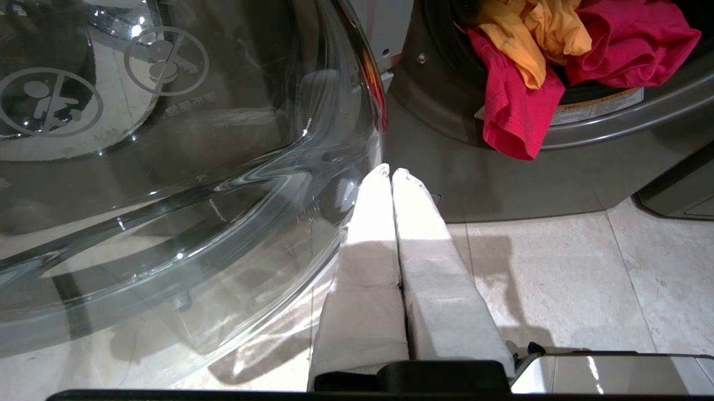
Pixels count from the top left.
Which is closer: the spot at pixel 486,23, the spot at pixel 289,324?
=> The spot at pixel 486,23
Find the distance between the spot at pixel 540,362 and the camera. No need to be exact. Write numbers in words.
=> Forty-four centimetres
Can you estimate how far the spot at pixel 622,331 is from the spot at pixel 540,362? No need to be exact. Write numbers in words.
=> Forty-two centimetres
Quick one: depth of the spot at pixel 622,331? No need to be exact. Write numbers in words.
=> Seventy-one centimetres
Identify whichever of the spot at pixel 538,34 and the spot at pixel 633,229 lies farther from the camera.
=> The spot at pixel 633,229
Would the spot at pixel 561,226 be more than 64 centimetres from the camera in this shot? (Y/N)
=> Y
